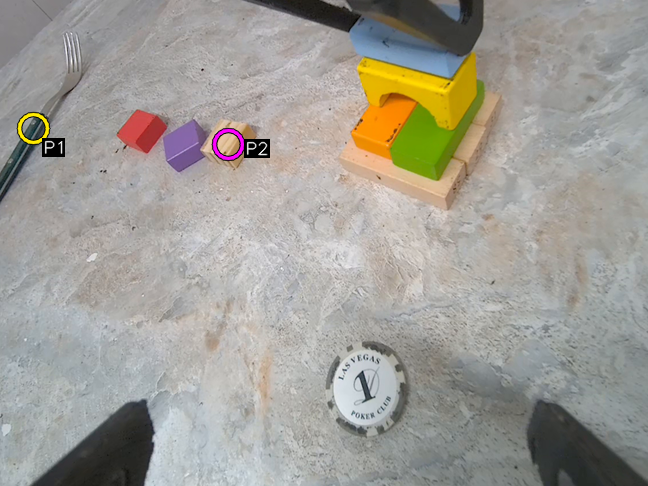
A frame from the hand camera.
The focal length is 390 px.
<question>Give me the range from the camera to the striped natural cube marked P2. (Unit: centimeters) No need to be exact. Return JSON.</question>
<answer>{"answer_cm": 29}</answer>
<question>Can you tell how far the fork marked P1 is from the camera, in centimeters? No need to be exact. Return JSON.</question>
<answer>{"answer_cm": 41}</answer>
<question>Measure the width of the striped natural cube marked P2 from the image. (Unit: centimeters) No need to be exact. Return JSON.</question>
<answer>{"answer_cm": 3}</answer>
